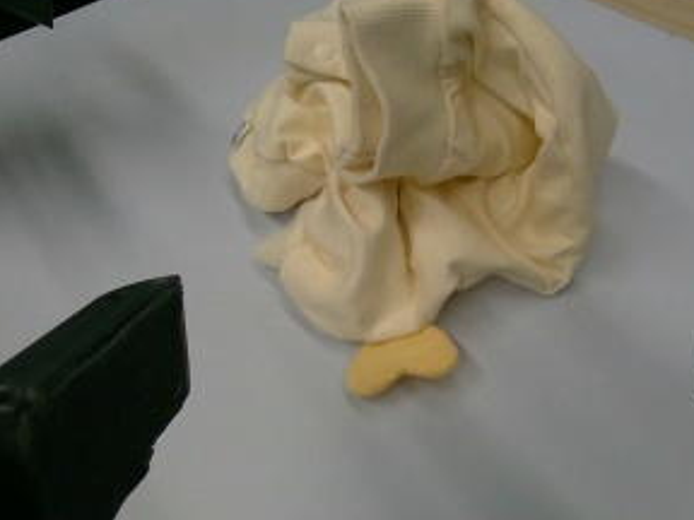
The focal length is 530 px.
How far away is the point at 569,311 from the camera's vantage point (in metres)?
0.22

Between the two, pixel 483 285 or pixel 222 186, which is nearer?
pixel 483 285

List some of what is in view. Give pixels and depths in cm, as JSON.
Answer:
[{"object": "garment", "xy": [427, 145], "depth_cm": 21.1}]

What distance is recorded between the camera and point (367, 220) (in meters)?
0.22

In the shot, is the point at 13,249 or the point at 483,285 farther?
the point at 13,249

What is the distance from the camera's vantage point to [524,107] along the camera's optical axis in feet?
0.69

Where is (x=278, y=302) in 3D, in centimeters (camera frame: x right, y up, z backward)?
(-3.2, -2.0, -25.6)

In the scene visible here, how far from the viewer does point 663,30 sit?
1.182 ft

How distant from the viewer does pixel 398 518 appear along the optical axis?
188 mm

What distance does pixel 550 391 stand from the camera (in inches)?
8.05

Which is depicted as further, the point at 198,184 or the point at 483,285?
the point at 198,184

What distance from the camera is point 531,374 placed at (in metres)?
0.21

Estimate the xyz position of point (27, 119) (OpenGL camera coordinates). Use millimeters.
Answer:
(-230, 102, -395)

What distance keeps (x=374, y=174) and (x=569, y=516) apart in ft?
0.48

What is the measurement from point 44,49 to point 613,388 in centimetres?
49.5

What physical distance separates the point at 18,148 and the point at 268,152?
8.71 inches

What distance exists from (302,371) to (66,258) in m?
0.16

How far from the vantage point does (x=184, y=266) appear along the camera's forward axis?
0.28 m
